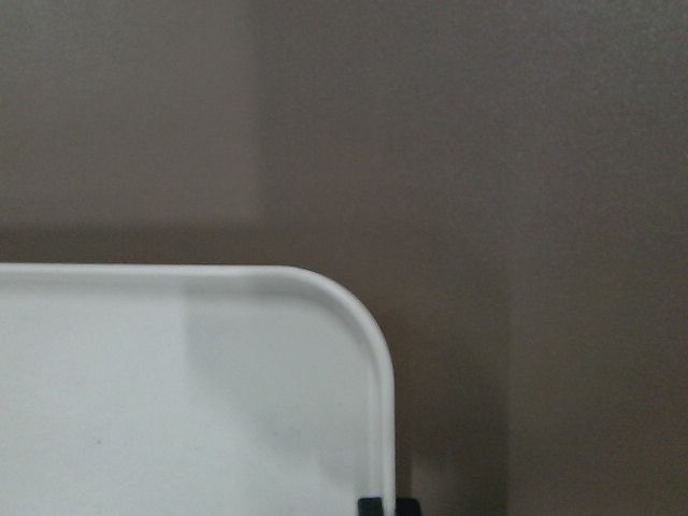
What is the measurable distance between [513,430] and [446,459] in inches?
0.92

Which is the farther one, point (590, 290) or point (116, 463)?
point (116, 463)

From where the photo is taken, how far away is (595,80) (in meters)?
0.144

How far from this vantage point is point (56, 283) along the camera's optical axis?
0.604ft

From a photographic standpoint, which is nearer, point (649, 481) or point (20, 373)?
point (649, 481)

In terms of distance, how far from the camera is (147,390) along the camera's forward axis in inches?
6.96

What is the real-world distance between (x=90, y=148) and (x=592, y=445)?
210 millimetres

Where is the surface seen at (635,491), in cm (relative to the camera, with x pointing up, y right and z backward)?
(-7.0, 8.6, -14.6)

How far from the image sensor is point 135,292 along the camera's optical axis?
179mm

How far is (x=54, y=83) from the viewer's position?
0.205m

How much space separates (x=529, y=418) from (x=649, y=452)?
0.112ft

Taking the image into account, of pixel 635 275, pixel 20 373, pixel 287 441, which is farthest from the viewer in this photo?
pixel 20 373

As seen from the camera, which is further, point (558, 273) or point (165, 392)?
point (165, 392)

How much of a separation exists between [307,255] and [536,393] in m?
0.086

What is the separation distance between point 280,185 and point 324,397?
7.4 centimetres

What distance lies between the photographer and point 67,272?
0.180m

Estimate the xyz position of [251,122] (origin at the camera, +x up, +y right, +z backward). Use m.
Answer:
(0.048, -0.034, -0.179)

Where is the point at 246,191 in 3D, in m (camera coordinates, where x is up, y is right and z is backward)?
(0.023, -0.036, -0.180)

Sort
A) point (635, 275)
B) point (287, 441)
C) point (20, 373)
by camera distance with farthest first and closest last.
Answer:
point (20, 373), point (287, 441), point (635, 275)

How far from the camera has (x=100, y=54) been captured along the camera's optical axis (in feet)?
0.647

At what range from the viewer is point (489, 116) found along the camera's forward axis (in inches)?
6.05

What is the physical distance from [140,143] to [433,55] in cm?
11.5

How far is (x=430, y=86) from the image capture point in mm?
159
